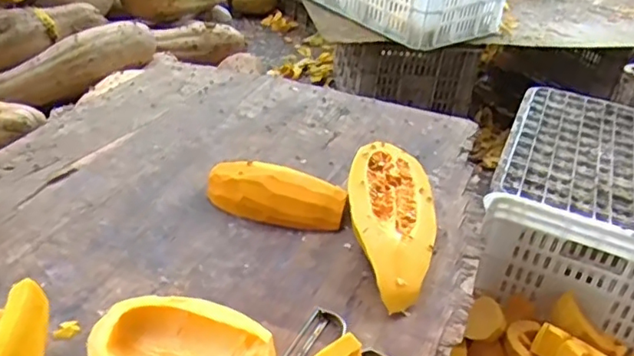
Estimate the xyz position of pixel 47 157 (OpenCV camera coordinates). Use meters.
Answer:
(-0.407, -0.031, 0.888)

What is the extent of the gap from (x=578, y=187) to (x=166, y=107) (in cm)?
73.5

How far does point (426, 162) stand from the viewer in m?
0.95

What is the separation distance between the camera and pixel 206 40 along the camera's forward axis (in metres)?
1.54

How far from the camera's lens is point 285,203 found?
31.42 inches

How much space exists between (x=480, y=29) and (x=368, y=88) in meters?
0.33

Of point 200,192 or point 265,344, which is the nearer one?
point 265,344

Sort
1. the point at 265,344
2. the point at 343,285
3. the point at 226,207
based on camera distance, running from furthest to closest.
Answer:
the point at 226,207, the point at 343,285, the point at 265,344

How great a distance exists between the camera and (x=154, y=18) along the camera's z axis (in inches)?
77.19

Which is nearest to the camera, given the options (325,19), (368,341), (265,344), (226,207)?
(265,344)

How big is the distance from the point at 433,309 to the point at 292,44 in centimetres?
162.8

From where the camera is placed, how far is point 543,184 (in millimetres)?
996

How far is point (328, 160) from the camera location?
3.080 feet

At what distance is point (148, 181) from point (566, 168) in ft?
2.33

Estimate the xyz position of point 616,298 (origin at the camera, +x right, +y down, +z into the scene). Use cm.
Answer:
(46.7, 18.8, 91.7)

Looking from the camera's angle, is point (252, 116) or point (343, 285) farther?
point (252, 116)

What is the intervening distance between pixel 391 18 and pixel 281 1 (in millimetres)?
1165

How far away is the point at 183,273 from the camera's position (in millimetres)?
694

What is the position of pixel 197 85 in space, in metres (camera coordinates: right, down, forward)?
(-0.234, -0.181, 1.155)

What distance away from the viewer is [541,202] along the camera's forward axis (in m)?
0.94

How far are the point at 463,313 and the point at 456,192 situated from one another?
0.24 m

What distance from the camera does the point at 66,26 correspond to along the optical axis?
1417 millimetres
